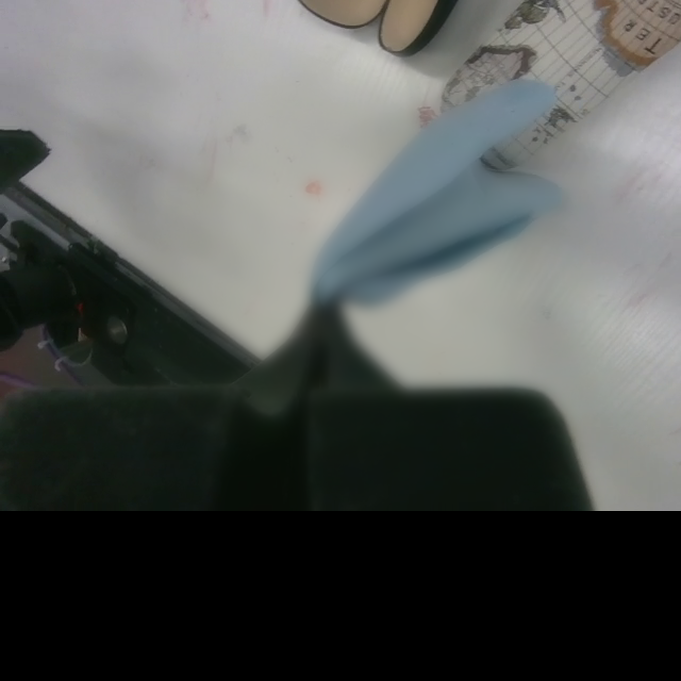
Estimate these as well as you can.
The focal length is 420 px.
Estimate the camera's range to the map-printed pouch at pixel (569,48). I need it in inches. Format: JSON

{"answer_in": 7}

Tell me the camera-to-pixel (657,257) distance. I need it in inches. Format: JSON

{"answer_in": 9}

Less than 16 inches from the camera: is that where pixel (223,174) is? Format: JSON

{"answer": true}

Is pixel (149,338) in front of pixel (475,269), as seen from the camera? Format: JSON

{"answer": false}

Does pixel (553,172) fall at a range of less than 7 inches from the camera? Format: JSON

{"answer": false}

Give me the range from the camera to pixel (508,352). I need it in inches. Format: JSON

{"answer_in": 10}

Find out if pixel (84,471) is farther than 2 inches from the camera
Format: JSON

{"answer": false}

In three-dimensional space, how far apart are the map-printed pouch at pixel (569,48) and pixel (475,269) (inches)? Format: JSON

{"answer_in": 5}

